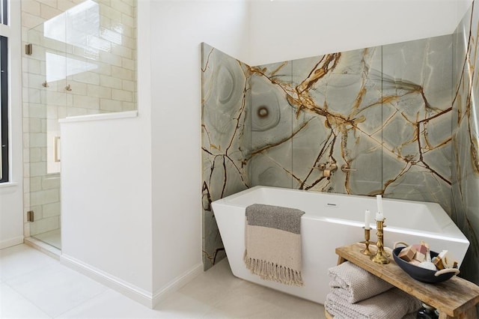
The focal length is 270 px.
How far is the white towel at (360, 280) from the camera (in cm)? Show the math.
Edge pixels: (328, 270), (393, 287)
Physical span ≈ 32.6 cm
Span in pixels = √((393 − 328)² + (287 − 270)²) = 67 px
Distance = focal length × physical span ÷ span in pixels = 270 × 32.6 ÷ 67 = 131.4 cm
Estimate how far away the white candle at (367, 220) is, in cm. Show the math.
Edge pixels: (367, 209), (367, 229)
Physical span ≈ 10.6 cm
Span in pixels = 229 − 209 = 20 px
Distance = focal length × physical span ÷ span in pixels = 270 × 10.6 ÷ 20 = 143.1 cm
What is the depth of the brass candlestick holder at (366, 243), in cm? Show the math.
Edge pixels: (365, 227), (366, 255)
Physical span ≈ 15.4 cm
Span in pixels = √((366 − 365)² + (255 − 227)²) = 28 px
Distance = focal length × physical span ÷ span in pixels = 270 × 15.4 ÷ 28 = 148.5 cm
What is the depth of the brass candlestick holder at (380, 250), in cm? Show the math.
Edge pixels: (376, 218), (382, 264)
Physical span ≈ 23.6 cm
Span in pixels = √((382 − 376)² + (264 − 218)²) = 46 px
Distance = focal length × physical span ÷ span in pixels = 270 × 23.6 ÷ 46 = 138.5 cm
